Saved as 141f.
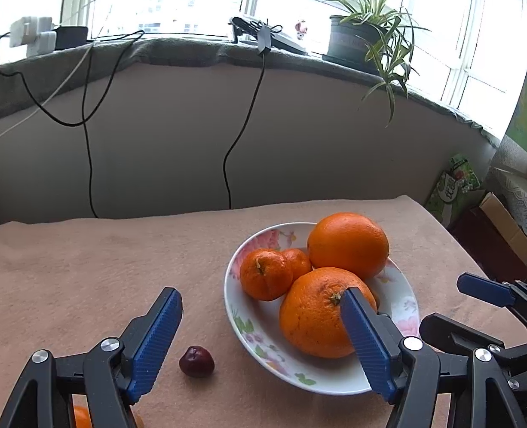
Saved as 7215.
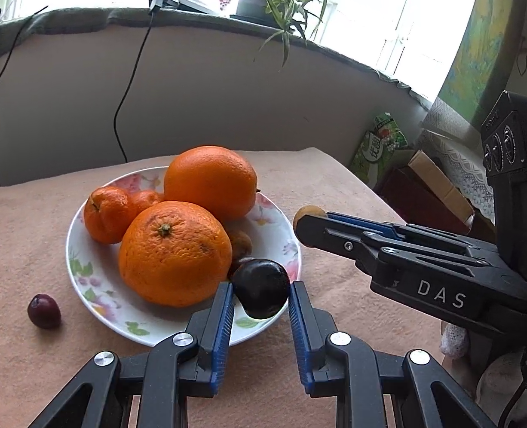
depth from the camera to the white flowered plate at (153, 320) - 0.14 m
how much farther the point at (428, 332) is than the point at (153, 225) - 0.06 m
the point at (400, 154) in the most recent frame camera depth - 0.73 m
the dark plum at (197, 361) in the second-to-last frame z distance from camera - 0.16 m
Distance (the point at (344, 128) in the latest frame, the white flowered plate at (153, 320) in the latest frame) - 0.71 m
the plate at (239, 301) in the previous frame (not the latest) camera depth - 0.20 m
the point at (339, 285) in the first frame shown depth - 0.18 m
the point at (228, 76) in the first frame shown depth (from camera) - 0.36 m
